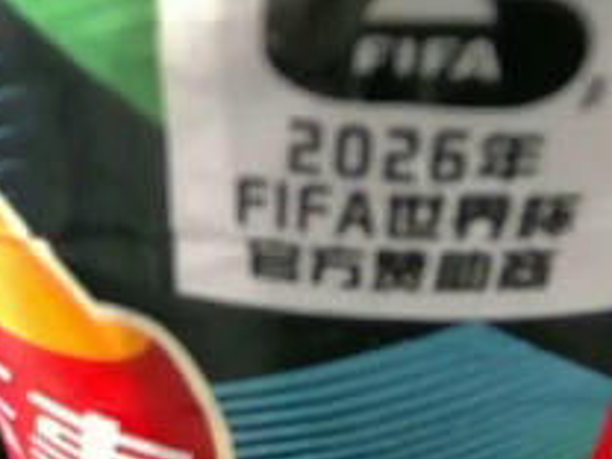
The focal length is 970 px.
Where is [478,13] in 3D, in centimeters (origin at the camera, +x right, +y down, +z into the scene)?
(0.7, -0.9, 3.9)

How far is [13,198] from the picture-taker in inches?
1.84

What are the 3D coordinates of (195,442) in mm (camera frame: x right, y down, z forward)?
(-6, 12, 55)

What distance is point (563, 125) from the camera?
0.042 metres

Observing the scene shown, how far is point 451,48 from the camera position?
0.131 feet

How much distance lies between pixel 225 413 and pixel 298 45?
0.074 feet

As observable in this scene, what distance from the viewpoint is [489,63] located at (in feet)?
0.132

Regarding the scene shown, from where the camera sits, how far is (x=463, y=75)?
0.133 feet

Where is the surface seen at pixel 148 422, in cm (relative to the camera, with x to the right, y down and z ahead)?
(-0.9, 1.1, 5.4)

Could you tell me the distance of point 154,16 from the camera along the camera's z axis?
3.9 centimetres

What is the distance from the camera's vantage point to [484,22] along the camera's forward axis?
0.039 metres

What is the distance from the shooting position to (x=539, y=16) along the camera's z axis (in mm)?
39

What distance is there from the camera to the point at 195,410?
53mm
